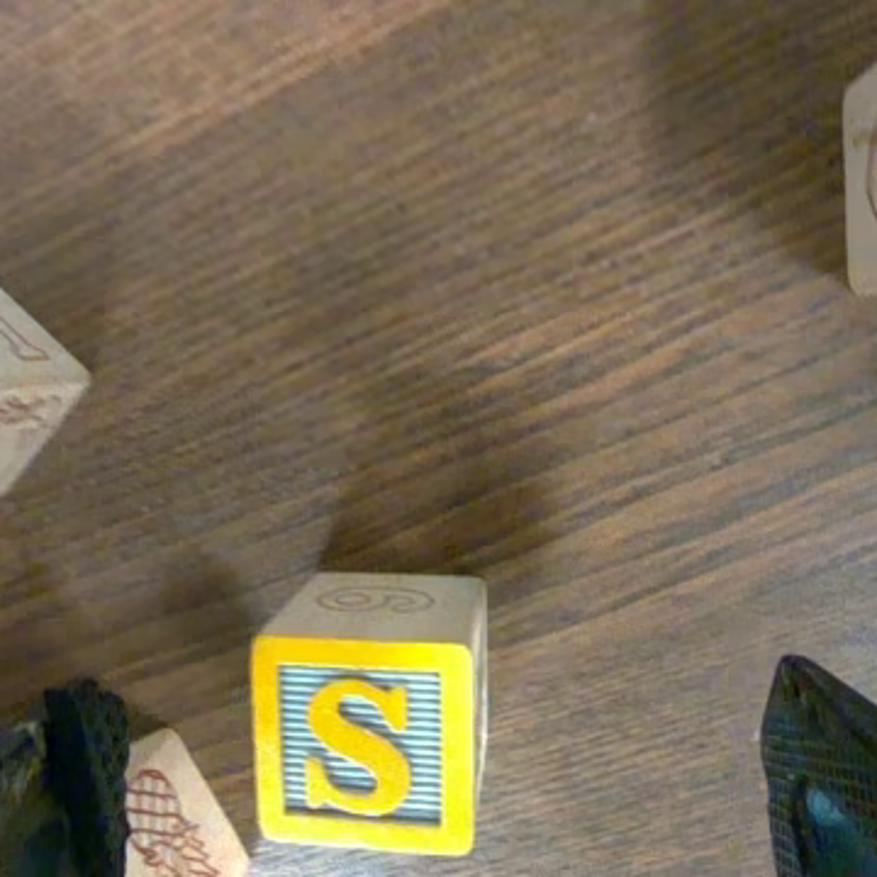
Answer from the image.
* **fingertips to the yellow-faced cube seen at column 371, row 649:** 1.1 centimetres
